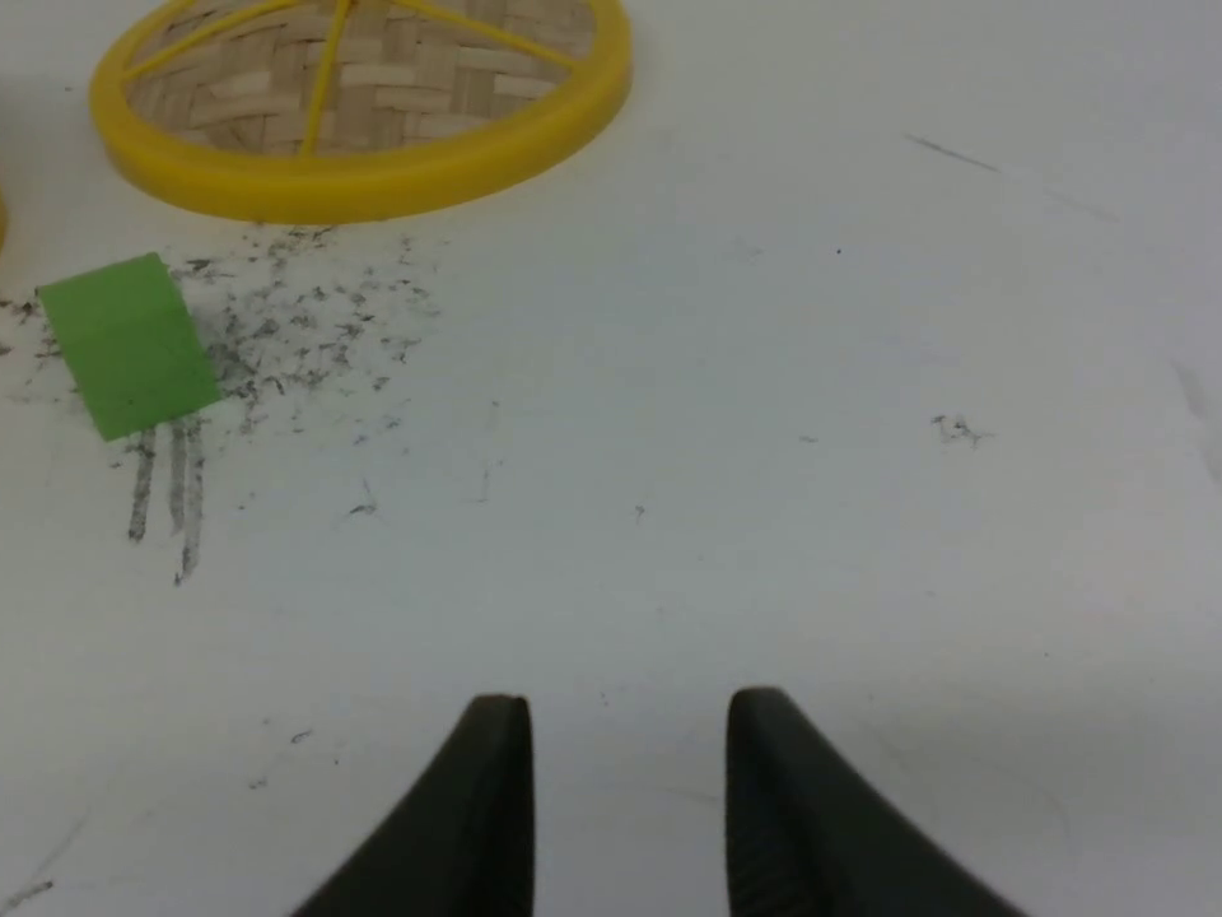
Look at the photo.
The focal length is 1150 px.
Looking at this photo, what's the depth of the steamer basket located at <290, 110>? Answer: Estimated at 42.2 centimetres.
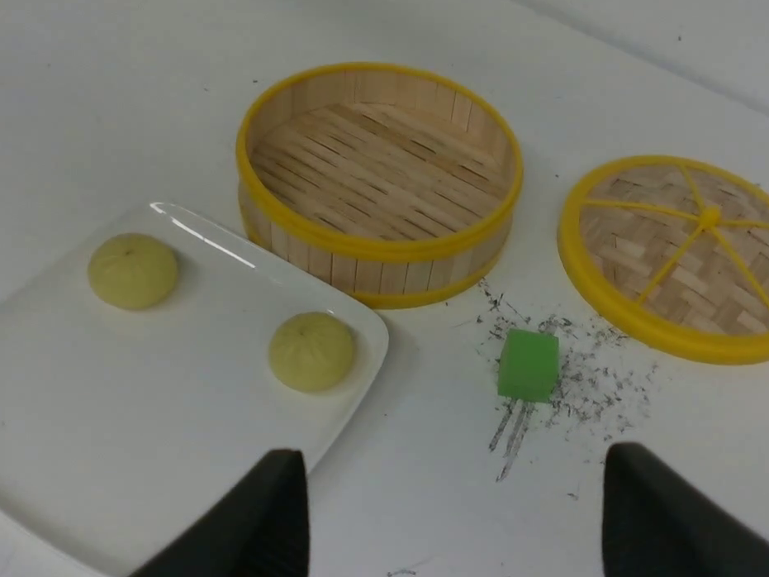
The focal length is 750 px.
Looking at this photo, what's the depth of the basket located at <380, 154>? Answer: Estimated at 63.1 centimetres.
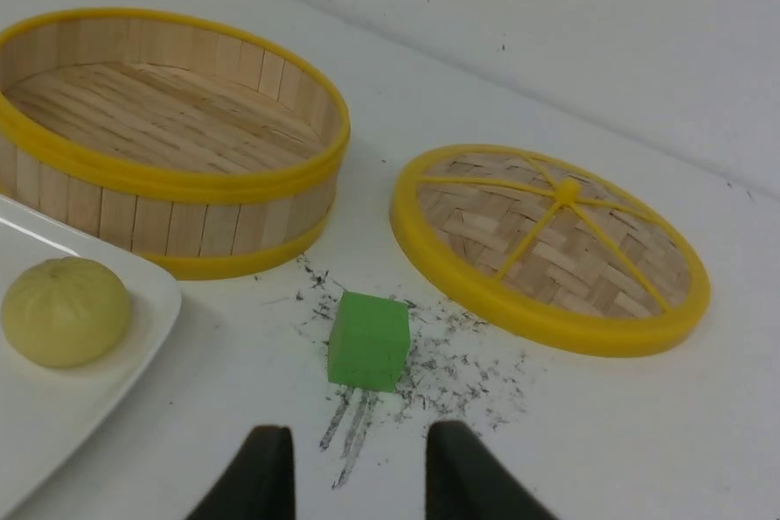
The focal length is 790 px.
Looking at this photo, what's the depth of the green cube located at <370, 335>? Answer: Estimated at 38.7 centimetres.
